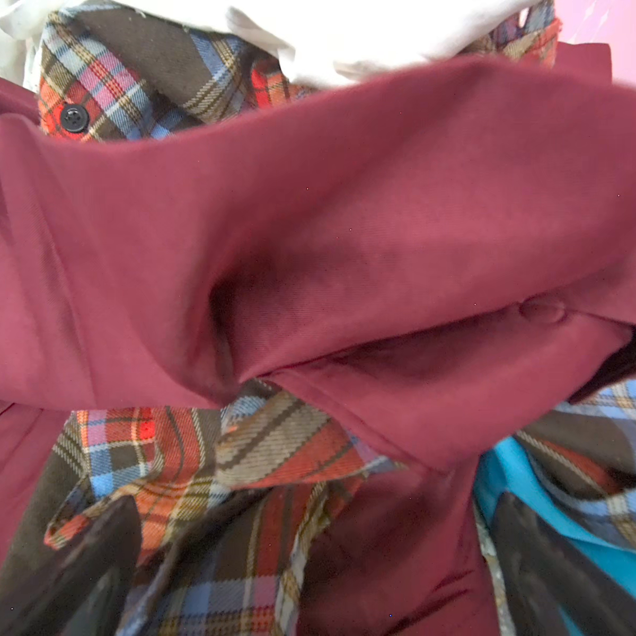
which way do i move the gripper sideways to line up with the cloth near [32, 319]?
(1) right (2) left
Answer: (2)
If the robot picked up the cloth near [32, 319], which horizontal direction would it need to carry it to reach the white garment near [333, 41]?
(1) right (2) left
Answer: (1)
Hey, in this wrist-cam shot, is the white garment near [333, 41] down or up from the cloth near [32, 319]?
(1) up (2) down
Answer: (1)
